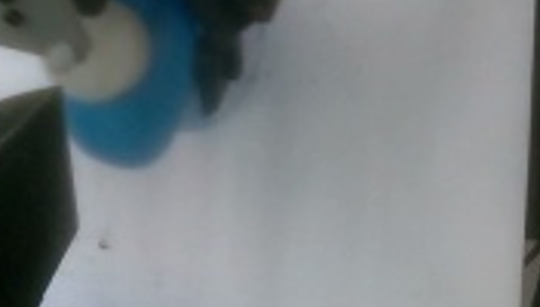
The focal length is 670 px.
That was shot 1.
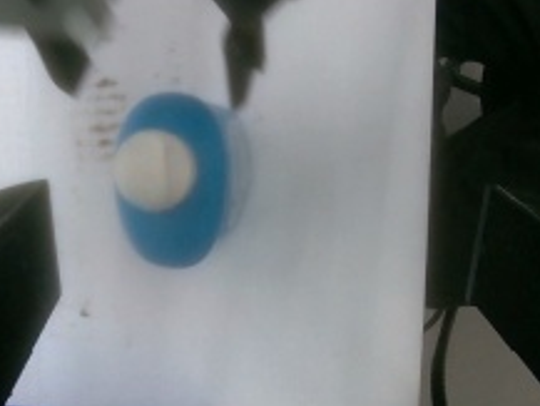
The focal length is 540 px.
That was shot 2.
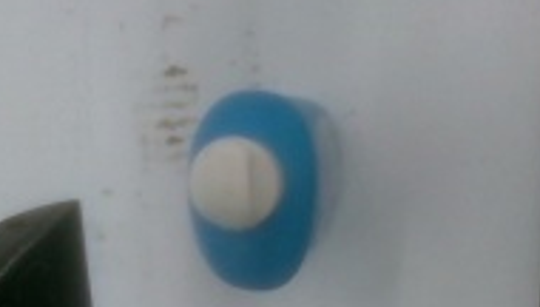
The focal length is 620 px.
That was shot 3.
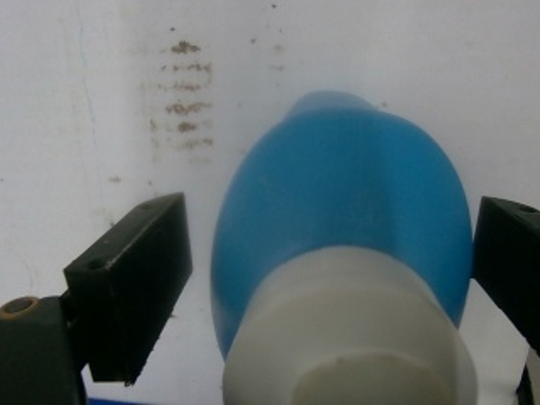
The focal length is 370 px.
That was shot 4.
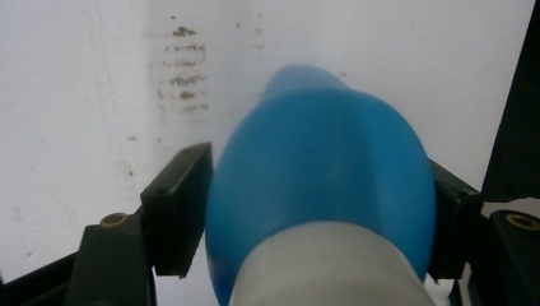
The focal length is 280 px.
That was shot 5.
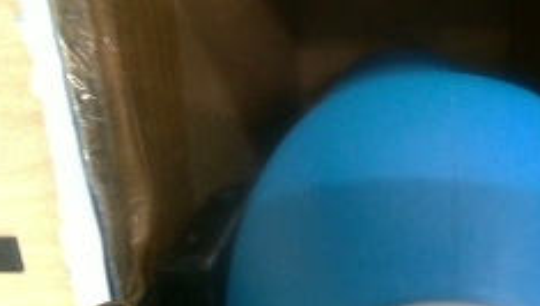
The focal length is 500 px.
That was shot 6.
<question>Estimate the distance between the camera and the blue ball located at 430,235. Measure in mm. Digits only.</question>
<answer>61</answer>
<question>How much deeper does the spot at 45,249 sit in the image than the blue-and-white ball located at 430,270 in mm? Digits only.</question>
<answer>245</answer>
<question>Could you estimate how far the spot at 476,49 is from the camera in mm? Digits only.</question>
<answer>216</answer>
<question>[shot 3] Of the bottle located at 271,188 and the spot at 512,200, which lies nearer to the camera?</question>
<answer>bottle located at 271,188</answer>
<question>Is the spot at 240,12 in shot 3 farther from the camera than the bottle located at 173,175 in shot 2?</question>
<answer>yep</answer>
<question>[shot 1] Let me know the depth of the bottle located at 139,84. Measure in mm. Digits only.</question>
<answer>213</answer>
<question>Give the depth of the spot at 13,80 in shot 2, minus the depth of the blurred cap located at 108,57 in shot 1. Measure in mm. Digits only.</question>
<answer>203</answer>
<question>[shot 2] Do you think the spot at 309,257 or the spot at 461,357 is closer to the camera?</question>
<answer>spot at 309,257</answer>
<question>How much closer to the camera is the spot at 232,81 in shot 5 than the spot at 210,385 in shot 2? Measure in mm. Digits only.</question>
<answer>210</answer>
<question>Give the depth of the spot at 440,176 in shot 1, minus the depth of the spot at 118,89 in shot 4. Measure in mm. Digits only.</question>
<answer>170</answer>
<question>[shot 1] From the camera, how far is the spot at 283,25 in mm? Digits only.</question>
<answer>395</answer>
